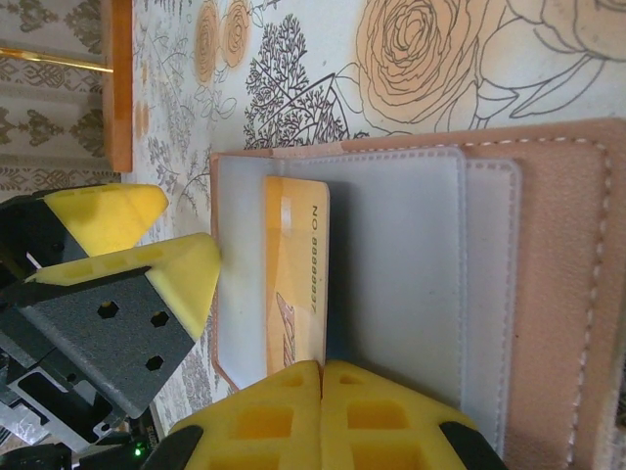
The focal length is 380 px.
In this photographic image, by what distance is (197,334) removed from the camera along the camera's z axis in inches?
5.68

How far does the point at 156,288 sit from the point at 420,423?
0.099m

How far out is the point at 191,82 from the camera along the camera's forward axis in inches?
8.55

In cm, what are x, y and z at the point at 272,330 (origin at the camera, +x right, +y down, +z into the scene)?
(-1.4, 3.1, 12.4)

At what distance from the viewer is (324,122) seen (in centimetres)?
11.0

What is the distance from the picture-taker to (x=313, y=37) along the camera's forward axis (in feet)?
0.369

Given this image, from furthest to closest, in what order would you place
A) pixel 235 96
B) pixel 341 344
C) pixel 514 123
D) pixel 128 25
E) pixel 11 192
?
pixel 11 192, pixel 128 25, pixel 235 96, pixel 341 344, pixel 514 123

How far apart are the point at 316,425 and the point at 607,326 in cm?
4.6

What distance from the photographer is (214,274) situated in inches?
6.25

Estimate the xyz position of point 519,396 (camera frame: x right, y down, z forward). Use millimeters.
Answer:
(35, 27, 64)

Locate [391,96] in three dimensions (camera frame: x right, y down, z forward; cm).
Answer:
(1.7, -3.2, 8.7)

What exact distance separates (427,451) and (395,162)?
55mm

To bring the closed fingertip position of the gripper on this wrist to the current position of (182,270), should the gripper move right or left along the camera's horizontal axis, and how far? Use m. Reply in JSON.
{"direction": "left", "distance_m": 0.050}

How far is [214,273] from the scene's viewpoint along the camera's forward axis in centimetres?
15.9

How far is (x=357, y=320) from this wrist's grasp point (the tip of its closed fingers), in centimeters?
1.7

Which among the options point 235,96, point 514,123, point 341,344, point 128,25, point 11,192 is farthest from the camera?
point 11,192

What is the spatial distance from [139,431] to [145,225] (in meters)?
0.268

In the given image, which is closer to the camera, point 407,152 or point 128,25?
point 407,152

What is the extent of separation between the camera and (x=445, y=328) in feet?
0.245

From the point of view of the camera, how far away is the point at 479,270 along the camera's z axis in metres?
0.068

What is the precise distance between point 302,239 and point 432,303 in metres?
0.037

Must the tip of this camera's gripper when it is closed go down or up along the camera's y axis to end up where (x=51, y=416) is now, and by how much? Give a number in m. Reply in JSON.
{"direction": "down", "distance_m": 0.025}

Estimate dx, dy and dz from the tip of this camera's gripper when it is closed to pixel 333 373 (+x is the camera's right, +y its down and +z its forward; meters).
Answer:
(0.003, -0.006, -0.011)

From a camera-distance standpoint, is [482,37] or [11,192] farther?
[11,192]

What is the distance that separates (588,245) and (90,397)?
0.158 metres

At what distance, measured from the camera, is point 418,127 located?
81 millimetres
